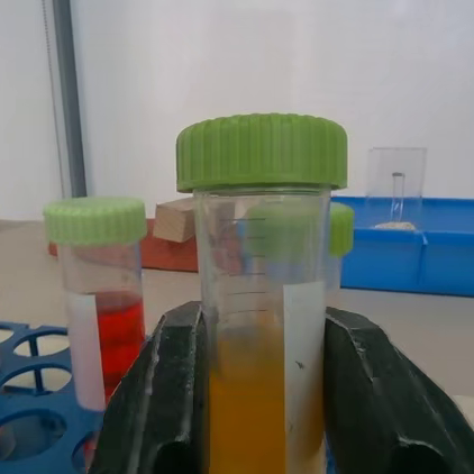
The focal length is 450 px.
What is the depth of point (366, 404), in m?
0.064
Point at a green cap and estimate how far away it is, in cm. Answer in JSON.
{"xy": [247, 151], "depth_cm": 7.3}
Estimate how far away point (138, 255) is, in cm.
15.9
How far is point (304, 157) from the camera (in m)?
0.073
